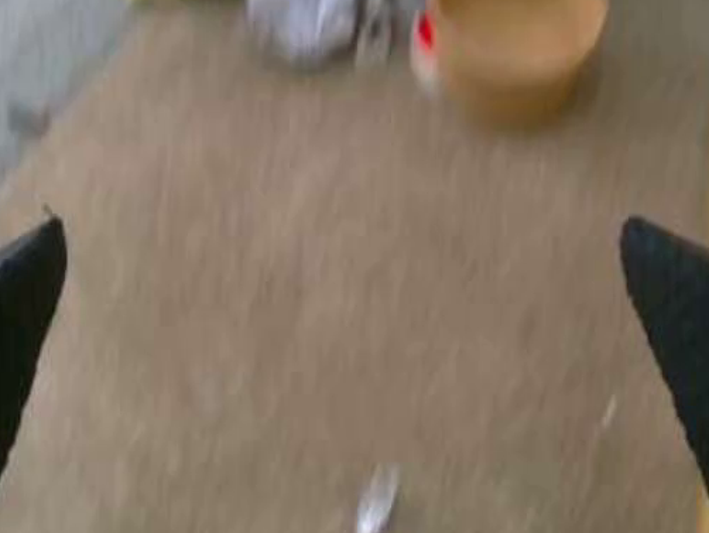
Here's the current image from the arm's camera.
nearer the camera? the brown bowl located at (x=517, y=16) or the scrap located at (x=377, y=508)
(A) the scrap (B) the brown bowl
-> A
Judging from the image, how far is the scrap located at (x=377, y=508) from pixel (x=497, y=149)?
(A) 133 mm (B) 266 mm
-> B
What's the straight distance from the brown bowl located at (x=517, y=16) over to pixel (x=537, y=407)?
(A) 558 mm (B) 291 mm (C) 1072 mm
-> B
